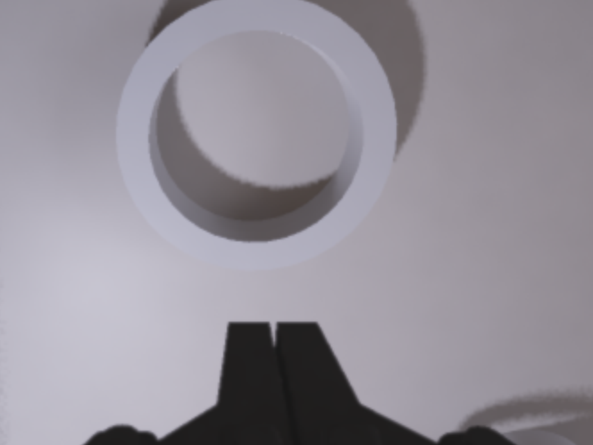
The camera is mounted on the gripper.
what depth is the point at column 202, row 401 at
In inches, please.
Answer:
10.3
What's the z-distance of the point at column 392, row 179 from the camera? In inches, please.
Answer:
9.3
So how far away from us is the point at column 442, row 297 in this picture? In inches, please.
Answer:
10.1
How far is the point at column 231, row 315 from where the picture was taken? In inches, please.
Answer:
9.8
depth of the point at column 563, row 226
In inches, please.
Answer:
9.9
